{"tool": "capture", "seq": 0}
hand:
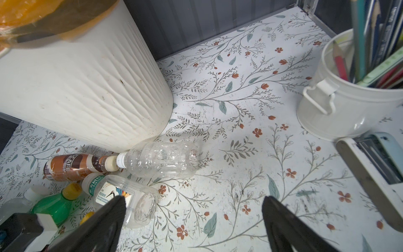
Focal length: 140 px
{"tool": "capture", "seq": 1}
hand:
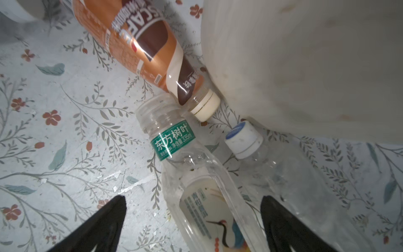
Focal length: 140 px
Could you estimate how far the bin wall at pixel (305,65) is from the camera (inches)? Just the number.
2.3
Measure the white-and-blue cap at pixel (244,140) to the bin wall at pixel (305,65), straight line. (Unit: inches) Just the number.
3.0
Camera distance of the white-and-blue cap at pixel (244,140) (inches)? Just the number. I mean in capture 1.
4.9
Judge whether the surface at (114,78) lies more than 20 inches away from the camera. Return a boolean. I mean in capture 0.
false
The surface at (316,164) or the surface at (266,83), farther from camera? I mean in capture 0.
surface at (266,83)
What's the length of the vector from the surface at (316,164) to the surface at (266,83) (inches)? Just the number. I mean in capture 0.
6.7
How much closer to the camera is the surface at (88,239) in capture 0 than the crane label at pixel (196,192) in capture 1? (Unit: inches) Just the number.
1.6
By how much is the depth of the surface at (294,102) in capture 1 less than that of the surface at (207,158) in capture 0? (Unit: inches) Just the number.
7.6
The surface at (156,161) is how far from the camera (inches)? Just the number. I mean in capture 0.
9.1
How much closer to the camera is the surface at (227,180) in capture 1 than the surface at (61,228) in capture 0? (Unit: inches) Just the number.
7.6
